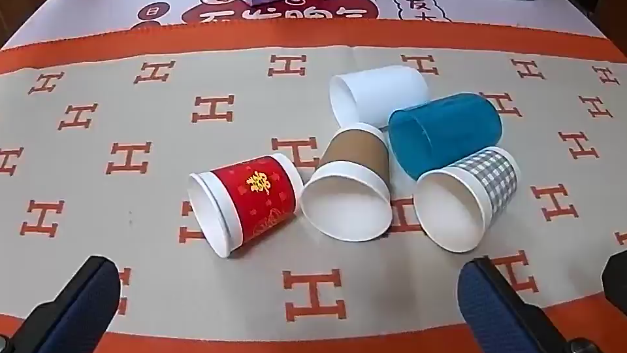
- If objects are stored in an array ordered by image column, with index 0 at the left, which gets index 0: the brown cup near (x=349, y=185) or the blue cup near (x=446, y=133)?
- the brown cup
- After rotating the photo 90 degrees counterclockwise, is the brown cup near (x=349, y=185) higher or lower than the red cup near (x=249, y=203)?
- higher
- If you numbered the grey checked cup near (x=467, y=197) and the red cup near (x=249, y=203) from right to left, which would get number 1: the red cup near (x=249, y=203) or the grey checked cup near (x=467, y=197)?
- the grey checked cup
